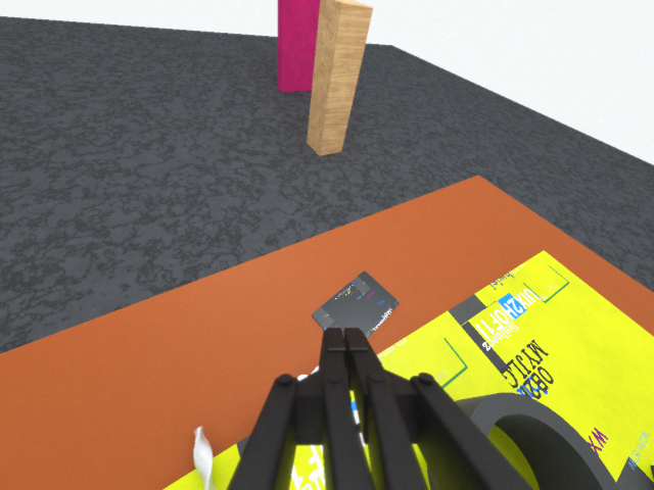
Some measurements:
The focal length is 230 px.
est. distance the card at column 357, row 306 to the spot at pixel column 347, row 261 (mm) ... 58
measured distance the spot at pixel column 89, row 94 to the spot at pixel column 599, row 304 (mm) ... 2685
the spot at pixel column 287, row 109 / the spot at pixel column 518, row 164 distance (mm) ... 2103
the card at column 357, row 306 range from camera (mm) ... 244
